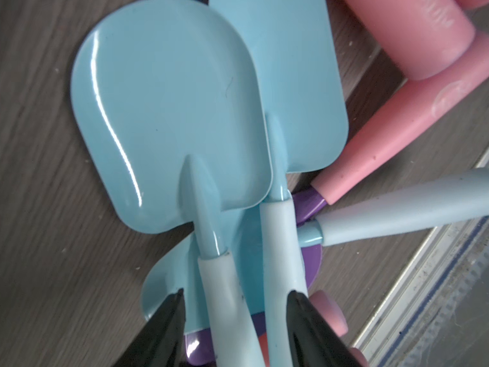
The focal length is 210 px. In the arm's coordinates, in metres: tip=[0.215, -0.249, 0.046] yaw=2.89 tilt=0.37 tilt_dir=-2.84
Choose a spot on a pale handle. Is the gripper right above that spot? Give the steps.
Pale handle: at (474, 194)
Where the gripper would land: (230, 303)
Error right in the picture ≈ 0.131 m
Error up in the picture ≈ 0.039 m
Picture right, in the arm's axes = (cos(yaw), sin(yaw)) = (cos(2.89), sin(2.89)) = (-0.969, 0.249)
Picture up, in the arm's axes = (-sin(yaw), cos(yaw)) = (-0.249, -0.969)
Move = error right × picture right + error up × picture up = 0.131 × (-0.969, 0.249) + 0.039 × (-0.249, -0.969) = (-0.137, -0.005) m
Target = tip + move = (0.215, -0.249) + (-0.137, -0.005) = (0.078, -0.254) m
Distance to move = √((-0.137)² + (-0.005)²) = 0.137 m
Lined up (within 0.02 m)? 0.137 ≥ 0.02, so no
